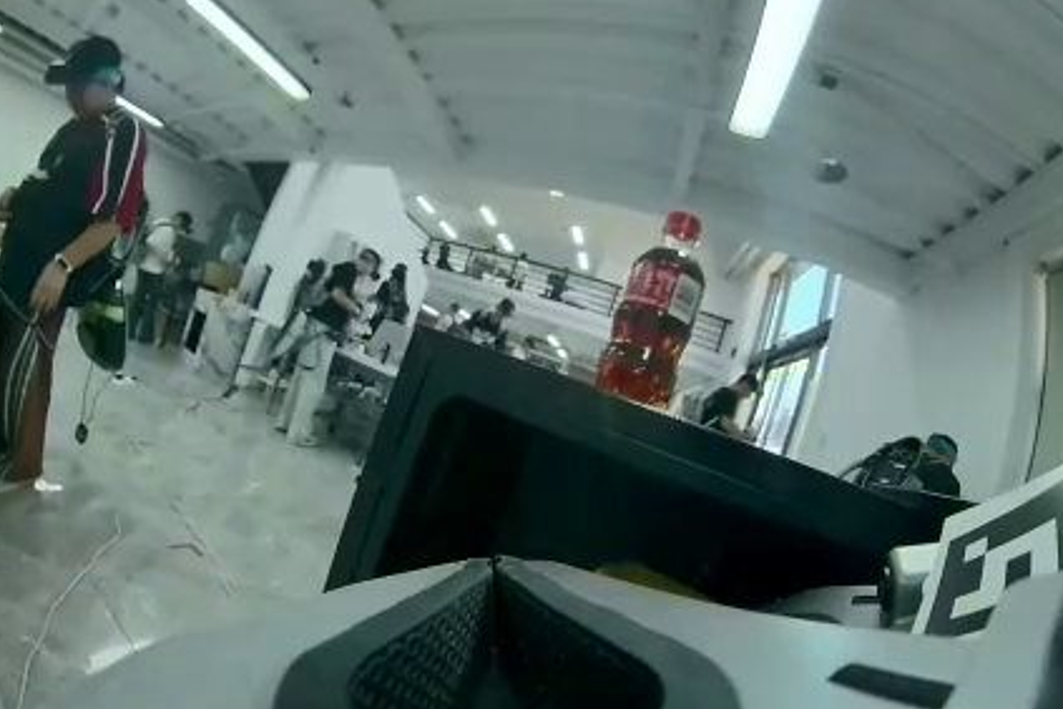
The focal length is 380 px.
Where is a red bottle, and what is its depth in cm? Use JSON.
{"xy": [659, 302], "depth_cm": 26.1}
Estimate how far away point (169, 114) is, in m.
3.555
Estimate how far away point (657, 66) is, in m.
1.661
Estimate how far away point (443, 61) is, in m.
2.215
